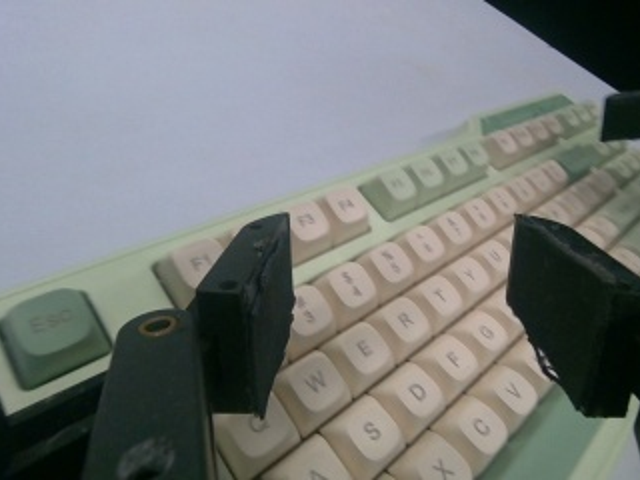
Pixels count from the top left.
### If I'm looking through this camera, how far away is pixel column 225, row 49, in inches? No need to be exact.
It's roughly 11 in from the lens.

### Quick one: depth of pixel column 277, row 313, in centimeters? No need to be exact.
It's roughly 9 cm from the lens.

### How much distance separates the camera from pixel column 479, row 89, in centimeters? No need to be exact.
Around 35 cm.

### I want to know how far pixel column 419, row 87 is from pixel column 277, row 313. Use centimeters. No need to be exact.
I'd say 28 cm.

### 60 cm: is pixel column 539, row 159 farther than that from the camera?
No

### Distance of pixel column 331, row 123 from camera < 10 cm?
No

